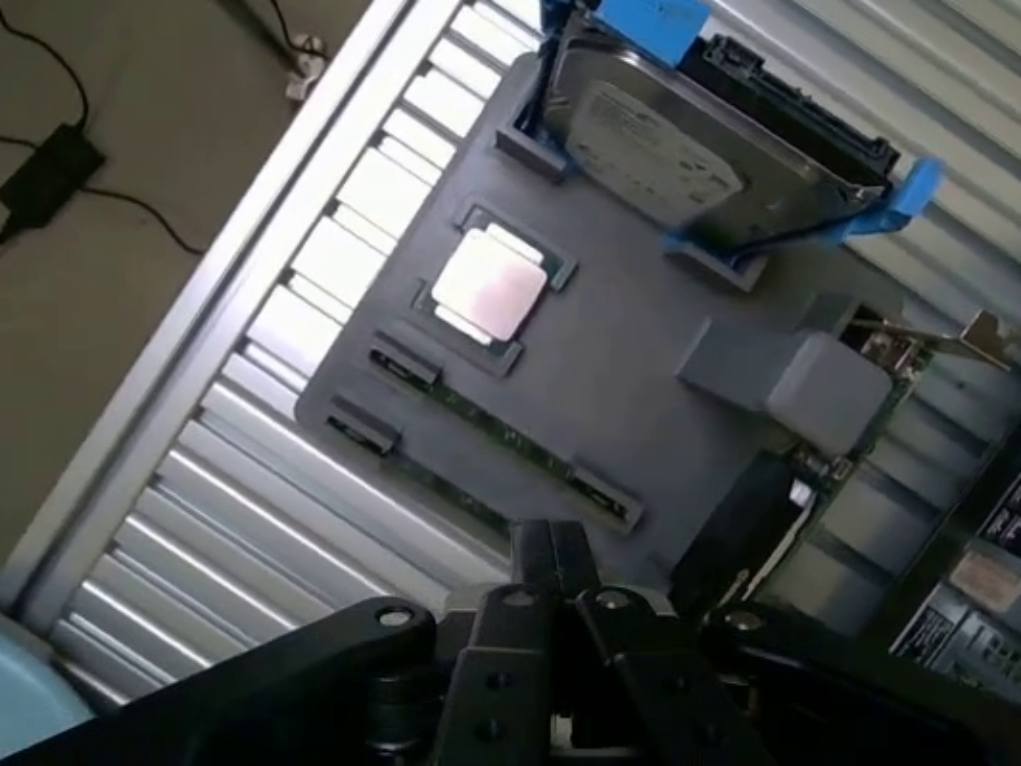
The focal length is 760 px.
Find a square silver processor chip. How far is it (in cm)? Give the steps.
Position in the image: (494, 279)
Edges: (449, 258), (530, 310)
Apparent size = √((530 - 449)² + (310 - 258)²) = 96 px
Physical size ≈ 4.3 cm
Depth = focal length × physical size / apparent size = 760 × 4.3 / 96 = 34.0 cm
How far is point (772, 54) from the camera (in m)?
0.36
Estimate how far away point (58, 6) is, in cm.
118.2
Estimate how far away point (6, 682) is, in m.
0.33
